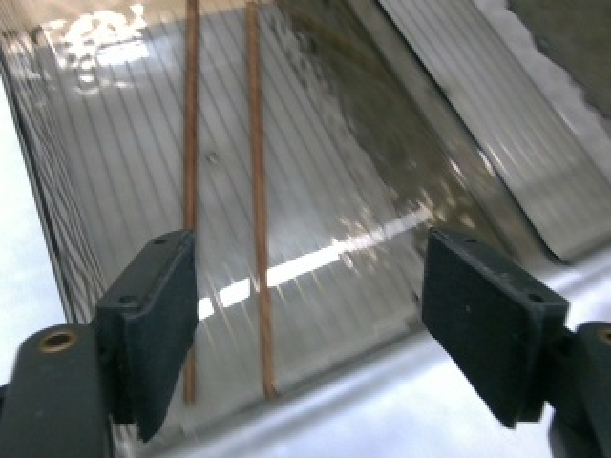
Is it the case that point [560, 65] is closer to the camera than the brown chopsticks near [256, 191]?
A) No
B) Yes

A

